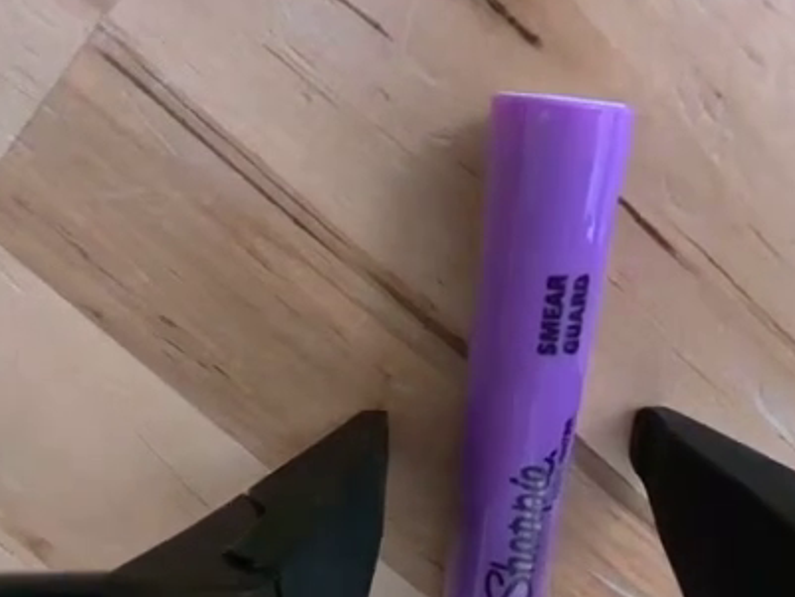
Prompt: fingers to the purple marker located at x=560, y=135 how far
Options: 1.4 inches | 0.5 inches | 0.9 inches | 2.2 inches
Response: 2.2 inches

